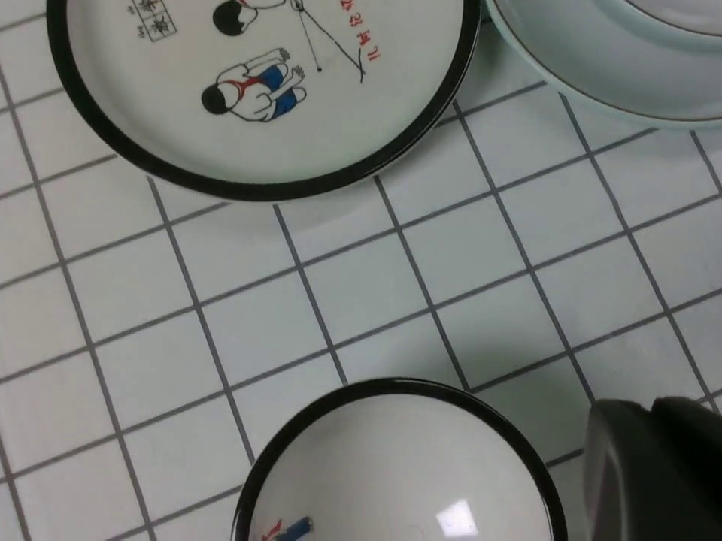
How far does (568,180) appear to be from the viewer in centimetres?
31.1

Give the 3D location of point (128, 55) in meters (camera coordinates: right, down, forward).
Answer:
(-0.105, -0.098, 0.315)

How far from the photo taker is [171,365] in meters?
0.29

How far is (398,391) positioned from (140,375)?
0.12 metres

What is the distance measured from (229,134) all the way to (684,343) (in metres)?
0.22

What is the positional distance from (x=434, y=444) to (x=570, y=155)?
0.15 m

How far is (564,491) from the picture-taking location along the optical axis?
0.923 feet

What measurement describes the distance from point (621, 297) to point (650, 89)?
9.8cm

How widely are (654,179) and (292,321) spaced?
6.99 inches

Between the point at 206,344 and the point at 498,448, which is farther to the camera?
the point at 206,344

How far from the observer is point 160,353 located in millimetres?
294

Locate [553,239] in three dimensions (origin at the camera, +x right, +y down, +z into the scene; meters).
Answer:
(0.087, -0.014, 0.305)

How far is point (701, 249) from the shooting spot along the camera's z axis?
304mm

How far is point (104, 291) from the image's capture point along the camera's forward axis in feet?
0.98

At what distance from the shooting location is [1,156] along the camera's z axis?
0.31 metres

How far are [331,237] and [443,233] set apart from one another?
5.1 centimetres

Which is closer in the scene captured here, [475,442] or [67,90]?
[475,442]

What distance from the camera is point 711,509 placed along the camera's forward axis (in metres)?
0.08

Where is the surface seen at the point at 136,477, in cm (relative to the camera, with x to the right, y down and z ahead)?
(-9.2, 8.5, 28.3)

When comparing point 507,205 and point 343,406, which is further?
point 507,205

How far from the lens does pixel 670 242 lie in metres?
0.30
